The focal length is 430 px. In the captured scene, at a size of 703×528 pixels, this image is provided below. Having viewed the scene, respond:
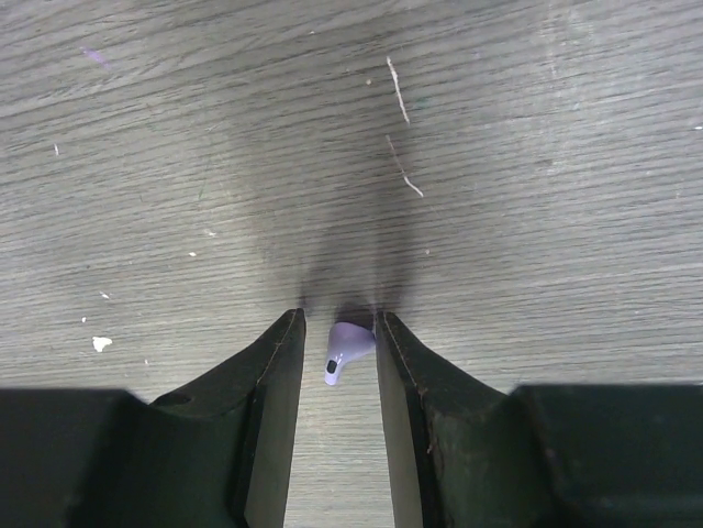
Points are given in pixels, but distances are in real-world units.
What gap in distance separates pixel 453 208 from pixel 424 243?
1.4 centimetres

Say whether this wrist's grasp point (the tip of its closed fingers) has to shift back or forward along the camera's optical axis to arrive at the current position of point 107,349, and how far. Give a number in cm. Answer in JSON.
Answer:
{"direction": "forward", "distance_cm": 2.9}

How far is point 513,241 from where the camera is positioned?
0.129 meters

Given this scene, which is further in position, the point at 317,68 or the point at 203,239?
the point at 203,239

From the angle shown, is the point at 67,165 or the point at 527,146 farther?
the point at 67,165

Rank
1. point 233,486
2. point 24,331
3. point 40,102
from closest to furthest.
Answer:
point 233,486, point 40,102, point 24,331

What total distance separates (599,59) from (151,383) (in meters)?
0.196

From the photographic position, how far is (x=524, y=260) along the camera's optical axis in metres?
0.132

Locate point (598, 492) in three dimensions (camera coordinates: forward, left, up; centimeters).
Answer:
(2.9, -1.7, -1.5)

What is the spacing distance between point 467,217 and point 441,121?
0.029 m

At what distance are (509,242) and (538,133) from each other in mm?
33

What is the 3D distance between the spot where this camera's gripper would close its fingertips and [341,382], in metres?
0.035

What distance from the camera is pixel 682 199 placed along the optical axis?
0.116 m

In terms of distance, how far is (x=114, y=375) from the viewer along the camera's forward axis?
0.615 feet

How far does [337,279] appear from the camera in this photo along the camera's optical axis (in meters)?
0.145

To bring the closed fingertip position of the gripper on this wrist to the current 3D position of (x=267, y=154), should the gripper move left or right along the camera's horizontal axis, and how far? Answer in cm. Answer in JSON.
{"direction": "left", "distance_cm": 2.0}

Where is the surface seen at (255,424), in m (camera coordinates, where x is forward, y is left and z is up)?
(0.070, 0.015, -0.025)

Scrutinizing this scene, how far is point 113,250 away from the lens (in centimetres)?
15.0

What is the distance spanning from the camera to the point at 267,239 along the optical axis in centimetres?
14.0

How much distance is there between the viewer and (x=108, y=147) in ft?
0.425

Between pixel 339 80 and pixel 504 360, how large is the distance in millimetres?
109

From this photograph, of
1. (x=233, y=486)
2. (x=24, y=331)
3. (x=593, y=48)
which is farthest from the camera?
(x=24, y=331)

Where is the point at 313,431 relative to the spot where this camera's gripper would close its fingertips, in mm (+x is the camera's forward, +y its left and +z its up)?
(41, 12, -54)

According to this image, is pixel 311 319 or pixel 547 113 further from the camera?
pixel 311 319

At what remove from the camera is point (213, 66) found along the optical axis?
11.3 cm

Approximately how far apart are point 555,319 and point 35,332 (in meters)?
0.203

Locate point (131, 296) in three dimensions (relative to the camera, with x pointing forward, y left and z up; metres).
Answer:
(0.161, 0.080, -0.010)
